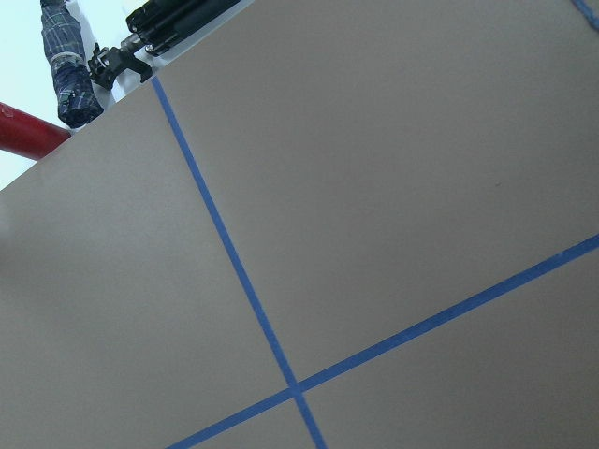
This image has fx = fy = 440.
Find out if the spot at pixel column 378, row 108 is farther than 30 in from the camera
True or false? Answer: false
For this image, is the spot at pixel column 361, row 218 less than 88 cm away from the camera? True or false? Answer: true
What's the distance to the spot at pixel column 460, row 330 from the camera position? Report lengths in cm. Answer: about 38.3 cm
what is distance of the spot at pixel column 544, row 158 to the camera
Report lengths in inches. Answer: about 15.0 in
